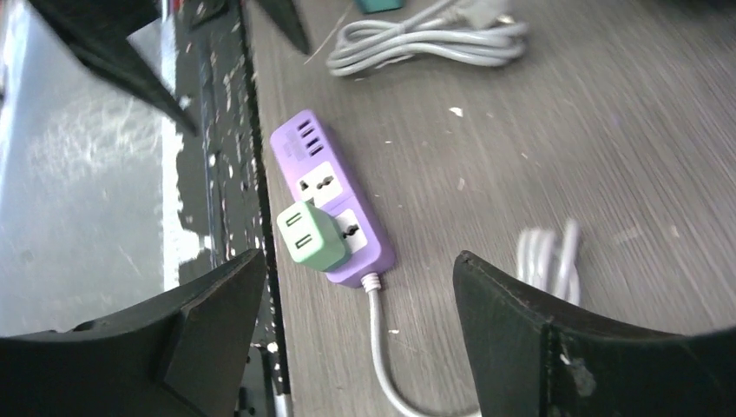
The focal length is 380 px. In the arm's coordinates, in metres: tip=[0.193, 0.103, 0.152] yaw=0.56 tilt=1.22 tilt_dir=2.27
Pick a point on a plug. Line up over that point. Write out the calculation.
Plug: at (310, 230)
Going straight down, the gripper lands at: (429, 295)
Gap right in the picture ≈ -0.062 m
Gap up in the picture ≈ 0.037 m
Picture right, in the arm's axes = (cos(yaw), sin(yaw)) = (cos(0.56), sin(0.56)) = (0.847, 0.531)
Picture up, in the arm's axes = (-sin(yaw), cos(yaw)) = (-0.531, 0.847)
Move = gap right · picture right + gap up · picture up = -0.062 · (0.847, 0.531) + 0.037 · (-0.531, 0.847) = (-0.072, -0.002) m
Goal = tip + move = (0.193, 0.103) + (-0.072, -0.002) = (0.121, 0.101) m
Length of the move = √((-0.072)² + (-0.002)²) = 0.072 m
Lined up already (within 0.02 m)? 0.072 ≥ 0.02, so no
